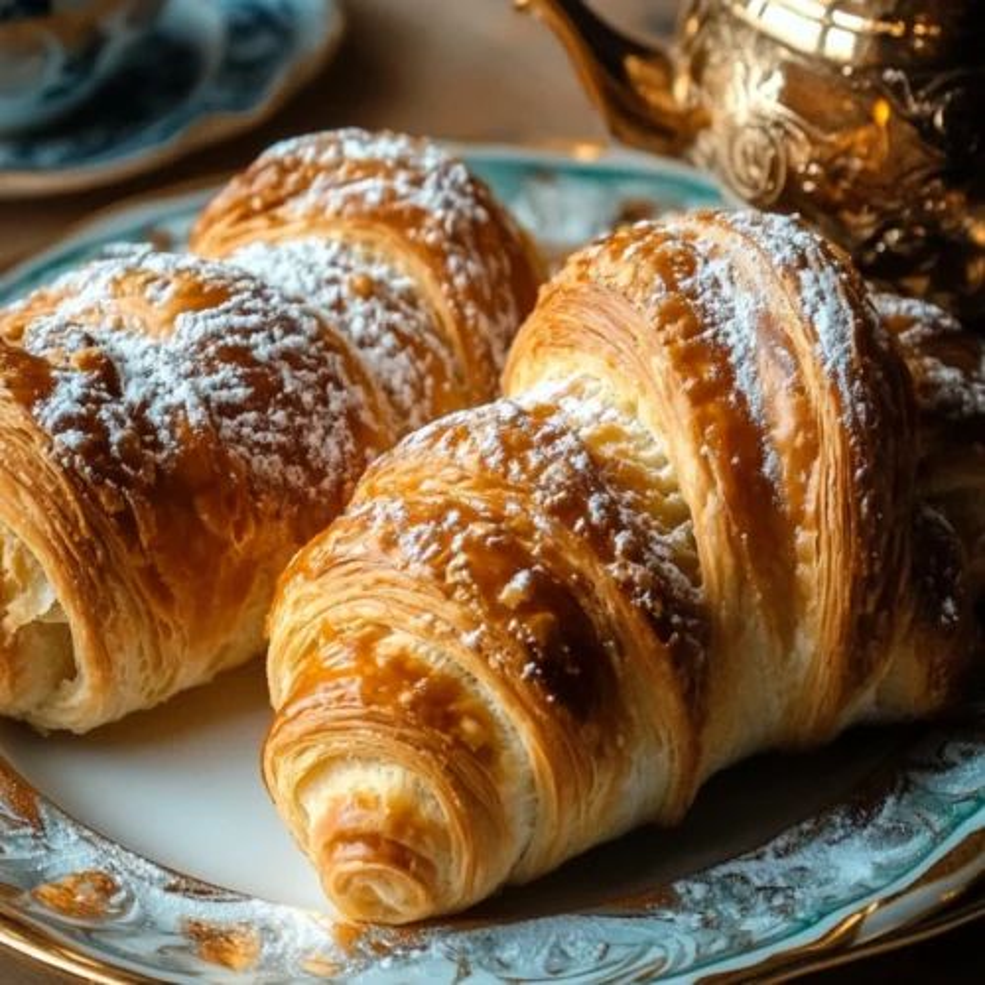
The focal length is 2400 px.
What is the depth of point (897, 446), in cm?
42.4
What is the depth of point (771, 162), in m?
0.52
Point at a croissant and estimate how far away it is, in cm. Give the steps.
Pixel: (385, 259)
Edges: (255, 164), (507, 345)
Size in pixels = √((507 - 255)² + (345 - 164)²) = 310 px
Physical size ≈ 6.5 cm
Depth = focal length · physical size / size in pixels = 2400 · 6.5 / 310 = 50.3 cm
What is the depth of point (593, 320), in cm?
44.3
